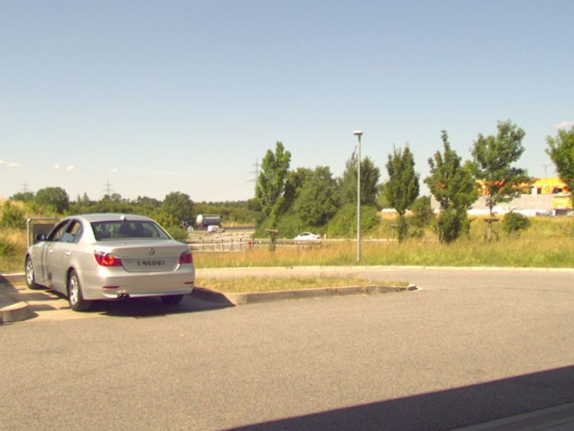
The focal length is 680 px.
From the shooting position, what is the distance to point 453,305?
35.9 ft

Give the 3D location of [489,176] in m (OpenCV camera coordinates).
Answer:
(9.75, -1.83, 33.85)

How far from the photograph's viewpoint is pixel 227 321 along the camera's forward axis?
29.9 ft

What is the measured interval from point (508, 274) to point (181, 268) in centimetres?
1143

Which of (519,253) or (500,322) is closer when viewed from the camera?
(500,322)

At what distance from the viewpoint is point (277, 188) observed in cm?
3197

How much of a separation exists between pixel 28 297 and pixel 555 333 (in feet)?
26.2

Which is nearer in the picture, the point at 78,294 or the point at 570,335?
the point at 570,335

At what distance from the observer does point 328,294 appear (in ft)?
40.4

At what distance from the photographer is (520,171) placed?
112 feet

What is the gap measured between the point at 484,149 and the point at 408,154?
4.48 m

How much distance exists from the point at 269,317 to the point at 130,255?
2.20m

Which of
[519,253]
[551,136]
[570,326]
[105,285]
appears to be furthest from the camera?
[551,136]

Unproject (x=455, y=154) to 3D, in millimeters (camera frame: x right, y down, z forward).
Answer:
(7301, -2601, 30522)

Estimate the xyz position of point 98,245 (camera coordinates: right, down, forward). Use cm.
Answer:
(-276, 42, 963)

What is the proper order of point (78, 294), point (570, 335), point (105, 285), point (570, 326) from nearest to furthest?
point (570, 335), point (570, 326), point (105, 285), point (78, 294)

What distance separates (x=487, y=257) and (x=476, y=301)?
12.8m

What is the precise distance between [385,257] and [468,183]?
19.3ft

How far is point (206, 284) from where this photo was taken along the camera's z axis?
41.1 ft

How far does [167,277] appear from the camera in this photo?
32.6ft

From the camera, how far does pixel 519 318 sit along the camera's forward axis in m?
9.61

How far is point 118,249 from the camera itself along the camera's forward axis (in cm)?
956
